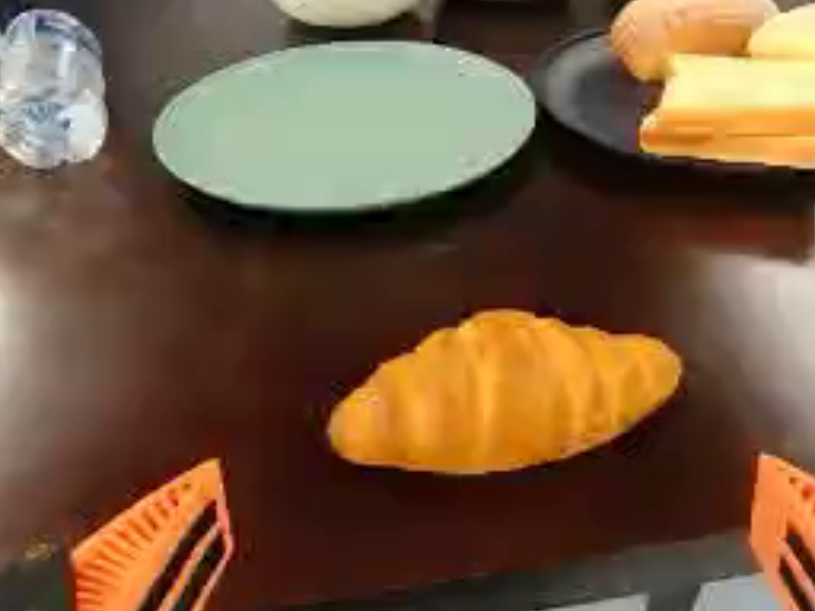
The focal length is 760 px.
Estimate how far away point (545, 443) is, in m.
0.295
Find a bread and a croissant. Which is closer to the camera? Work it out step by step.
Bread: at (708, 17), depth ≈ 57.2 cm
Croissant: at (504, 389), depth ≈ 28.7 cm
Depths: 28.7 < 57.2
Answer: croissant
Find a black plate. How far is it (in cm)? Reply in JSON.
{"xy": [581, 81], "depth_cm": 59.1}
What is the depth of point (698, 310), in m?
0.381
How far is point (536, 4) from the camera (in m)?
0.743
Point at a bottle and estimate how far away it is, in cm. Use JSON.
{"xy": [46, 103], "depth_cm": 47.2}
